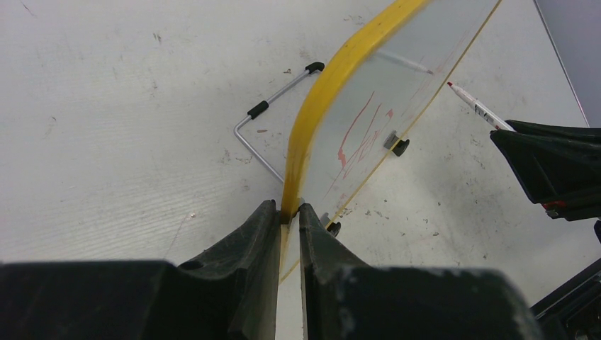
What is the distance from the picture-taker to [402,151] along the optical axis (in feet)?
1.387

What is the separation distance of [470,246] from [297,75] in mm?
348

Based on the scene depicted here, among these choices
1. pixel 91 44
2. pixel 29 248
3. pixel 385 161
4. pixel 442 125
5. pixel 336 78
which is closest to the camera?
pixel 336 78

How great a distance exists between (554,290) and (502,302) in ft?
2.074

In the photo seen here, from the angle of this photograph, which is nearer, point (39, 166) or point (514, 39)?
point (39, 166)

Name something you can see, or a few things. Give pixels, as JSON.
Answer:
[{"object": "bent wire stand", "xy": [257, 109]}]

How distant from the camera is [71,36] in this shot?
1.017ft

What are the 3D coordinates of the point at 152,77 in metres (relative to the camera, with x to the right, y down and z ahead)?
(-0.159, -0.104, 0.330)

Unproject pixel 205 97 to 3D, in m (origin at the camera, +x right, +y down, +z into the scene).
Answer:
(-0.106, -0.087, 0.347)

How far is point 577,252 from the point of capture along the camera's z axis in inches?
21.13

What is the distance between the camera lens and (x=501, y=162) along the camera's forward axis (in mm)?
514

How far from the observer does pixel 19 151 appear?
272mm

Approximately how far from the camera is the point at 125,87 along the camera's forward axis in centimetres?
31.8

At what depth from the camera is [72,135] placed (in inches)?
11.42

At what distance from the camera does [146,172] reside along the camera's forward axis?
307mm

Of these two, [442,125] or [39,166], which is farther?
[442,125]

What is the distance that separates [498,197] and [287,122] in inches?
14.55

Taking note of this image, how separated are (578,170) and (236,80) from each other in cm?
35.4
